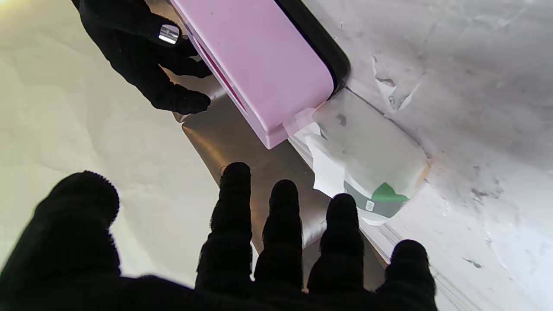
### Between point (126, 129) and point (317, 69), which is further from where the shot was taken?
point (126, 129)

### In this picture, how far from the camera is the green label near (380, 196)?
6.7 inches

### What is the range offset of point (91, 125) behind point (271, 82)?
15.0 inches

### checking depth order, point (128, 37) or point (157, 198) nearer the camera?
point (128, 37)

